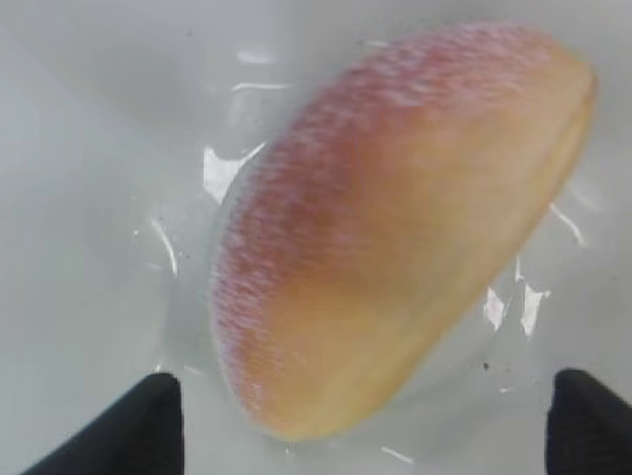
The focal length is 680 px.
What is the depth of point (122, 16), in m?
0.160
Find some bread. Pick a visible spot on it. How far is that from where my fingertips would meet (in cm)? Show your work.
Where the fingertips would meet: pixel (365, 421), depth ≈ 12.0 cm
Bread: pixel (405, 185), depth ≈ 13.7 cm
Forward = object depth − fingertip depth = 13.7 − 12.0 = 1.7 cm
Right of the fingertips ≈ 0.8 cm
Down from the fingertips ≈ -4.3 cm
Distance = √(forward² + right² + down²) = √(1.7² + 0.8² + (-4.3)²) = 4.7 cm
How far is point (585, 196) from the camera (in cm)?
19.0
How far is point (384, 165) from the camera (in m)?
0.137
